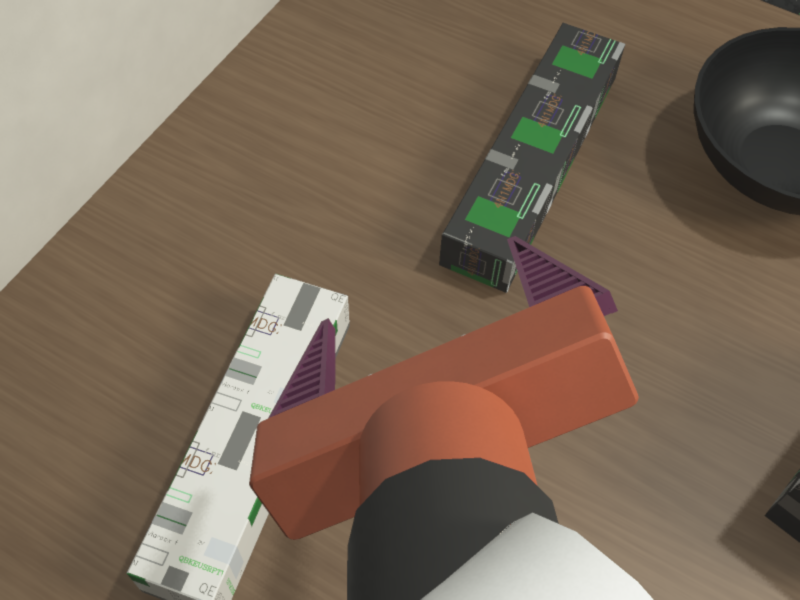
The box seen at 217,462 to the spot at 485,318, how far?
189 millimeters
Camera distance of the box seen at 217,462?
503 millimeters
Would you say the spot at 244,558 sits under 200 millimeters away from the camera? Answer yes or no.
no
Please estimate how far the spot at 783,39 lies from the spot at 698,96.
92 millimeters
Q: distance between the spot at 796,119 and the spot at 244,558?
478 millimeters
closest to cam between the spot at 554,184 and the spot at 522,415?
the spot at 522,415
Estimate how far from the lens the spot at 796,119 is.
675 millimeters
